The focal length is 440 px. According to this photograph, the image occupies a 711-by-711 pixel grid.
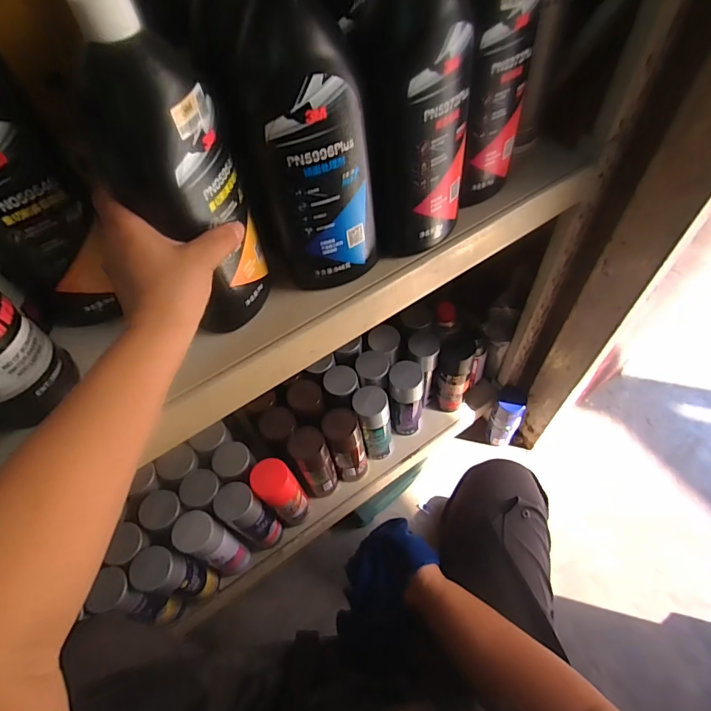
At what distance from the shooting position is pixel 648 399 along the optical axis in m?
1.082

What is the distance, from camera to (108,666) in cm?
46.8

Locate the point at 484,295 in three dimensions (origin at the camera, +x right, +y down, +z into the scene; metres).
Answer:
(0.247, -0.108, 0.825)

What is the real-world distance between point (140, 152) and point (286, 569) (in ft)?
3.064

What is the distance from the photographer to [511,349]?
0.845 metres

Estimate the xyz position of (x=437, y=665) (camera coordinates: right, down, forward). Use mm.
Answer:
(89, 334, 434)

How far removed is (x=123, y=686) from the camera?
0.459 m

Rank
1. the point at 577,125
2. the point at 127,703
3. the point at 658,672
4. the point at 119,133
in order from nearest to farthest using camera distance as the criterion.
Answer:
the point at 119,133 < the point at 127,703 < the point at 577,125 < the point at 658,672

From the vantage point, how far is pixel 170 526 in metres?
0.653

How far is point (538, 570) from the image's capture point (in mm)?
495

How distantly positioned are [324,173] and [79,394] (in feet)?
0.758

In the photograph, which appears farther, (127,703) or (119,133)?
(127,703)

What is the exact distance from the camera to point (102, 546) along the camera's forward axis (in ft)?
0.865

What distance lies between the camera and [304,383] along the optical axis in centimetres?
78.0

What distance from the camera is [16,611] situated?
0.208 metres

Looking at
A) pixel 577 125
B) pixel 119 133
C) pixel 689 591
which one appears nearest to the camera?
pixel 119 133

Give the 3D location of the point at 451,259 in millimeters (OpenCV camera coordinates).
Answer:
(104, -99, 476)

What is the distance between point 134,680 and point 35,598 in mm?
360

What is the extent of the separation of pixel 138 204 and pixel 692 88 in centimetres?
51.2

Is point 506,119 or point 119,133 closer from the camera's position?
point 119,133

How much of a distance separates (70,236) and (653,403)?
1237 millimetres

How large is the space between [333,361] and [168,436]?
1.502 ft
